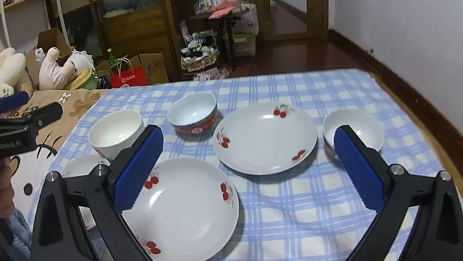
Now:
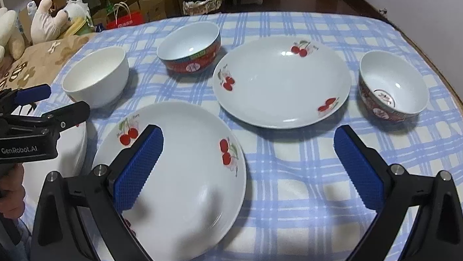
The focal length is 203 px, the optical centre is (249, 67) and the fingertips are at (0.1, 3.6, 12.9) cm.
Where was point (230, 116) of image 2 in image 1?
[227, 167]
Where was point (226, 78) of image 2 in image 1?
[223, 138]
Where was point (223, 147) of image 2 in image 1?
[223, 188]
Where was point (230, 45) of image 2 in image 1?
[225, 110]
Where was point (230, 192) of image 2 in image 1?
[227, 218]
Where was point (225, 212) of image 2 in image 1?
[223, 232]
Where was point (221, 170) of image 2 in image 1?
[221, 204]
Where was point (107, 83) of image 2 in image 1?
[130, 142]
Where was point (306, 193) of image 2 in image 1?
[282, 217]
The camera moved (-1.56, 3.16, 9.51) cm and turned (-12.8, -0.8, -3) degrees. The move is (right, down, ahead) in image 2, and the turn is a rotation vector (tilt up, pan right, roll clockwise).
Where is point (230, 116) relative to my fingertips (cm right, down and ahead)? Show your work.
In image 1: (227, 167)
Lens distortion: too large to triangulate
Estimated depth ≈ 24.0 cm
Right of the camera = (x − centre x) × depth ÷ focal length = (230 − 249) × 24.0 ÷ 203 = -2.2 cm
Down from the camera = (y − centre y) × depth ÷ focal length = (116 − 67) × 24.0 ÷ 203 = 5.8 cm
From the fingertips = (right, down, depth) − fingertips = (-2.2, 5.8, 24.0) − (0.1, 3.6, 12.9) = (-2.3, 2.2, 11.1) cm
Is that point where the fingertips would close? no
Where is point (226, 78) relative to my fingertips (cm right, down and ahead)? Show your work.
In image 1: (223, 138)
Lens distortion: too large to triangulate
Estimated depth ≈ 29.0 cm
Right of the camera ≈ -3.3 cm
Down from the camera ≈ 1.4 cm
From the fingertips = (right, down, depth) − fingertips = (-3.3, 1.4, 29.0) − (0.1, 3.6, 12.9) = (-3.4, -2.2, 16.1) cm
Is that point where the fingertips would close? no
